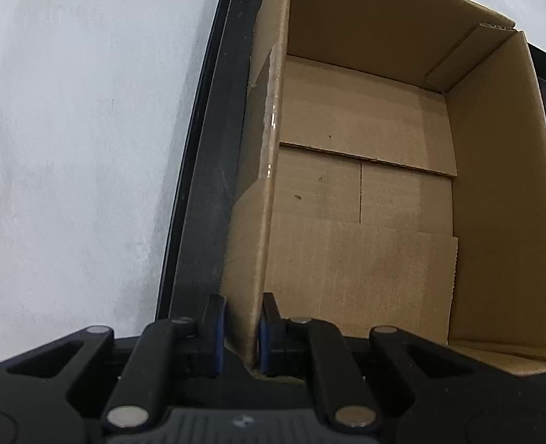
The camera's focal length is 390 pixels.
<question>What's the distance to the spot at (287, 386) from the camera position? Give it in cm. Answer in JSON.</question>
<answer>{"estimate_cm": 20.8}</answer>
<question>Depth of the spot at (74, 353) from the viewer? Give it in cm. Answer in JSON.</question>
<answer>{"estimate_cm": 8.3}</answer>
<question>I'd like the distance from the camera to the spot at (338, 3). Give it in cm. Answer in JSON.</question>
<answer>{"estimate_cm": 19.2}</answer>
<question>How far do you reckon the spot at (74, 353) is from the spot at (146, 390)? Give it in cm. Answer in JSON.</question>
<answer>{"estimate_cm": 2.9}</answer>
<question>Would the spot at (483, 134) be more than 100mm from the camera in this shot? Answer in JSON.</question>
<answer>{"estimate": true}</answer>
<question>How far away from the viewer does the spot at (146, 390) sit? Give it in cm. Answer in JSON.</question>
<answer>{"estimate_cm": 6.7}</answer>
